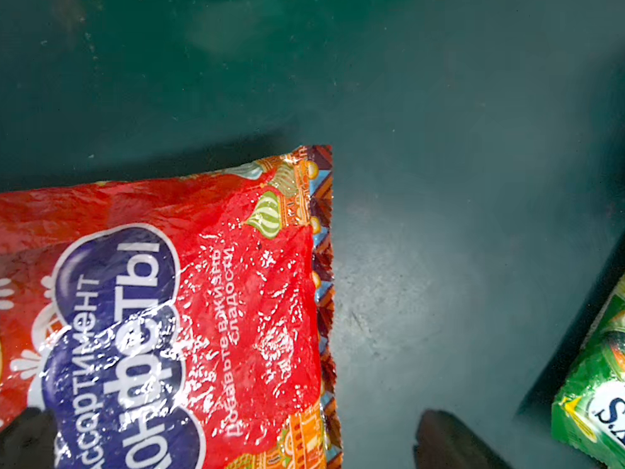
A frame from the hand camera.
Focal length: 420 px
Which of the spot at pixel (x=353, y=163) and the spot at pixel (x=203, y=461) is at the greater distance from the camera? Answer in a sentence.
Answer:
Of the spot at pixel (x=353, y=163) and the spot at pixel (x=203, y=461), the more remote from the camera is the spot at pixel (x=353, y=163).
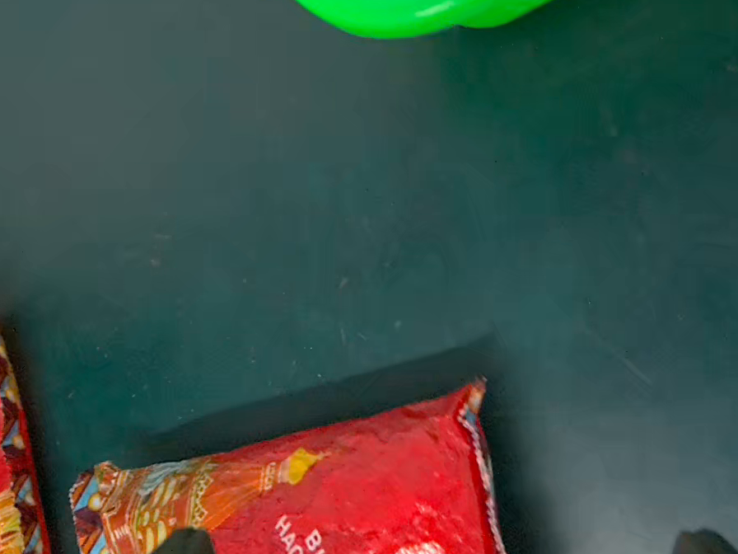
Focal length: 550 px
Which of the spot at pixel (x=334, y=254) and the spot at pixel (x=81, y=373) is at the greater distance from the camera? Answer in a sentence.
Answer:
Of the spot at pixel (x=334, y=254) and the spot at pixel (x=81, y=373), the more remote from the camera is the spot at pixel (x=81, y=373).
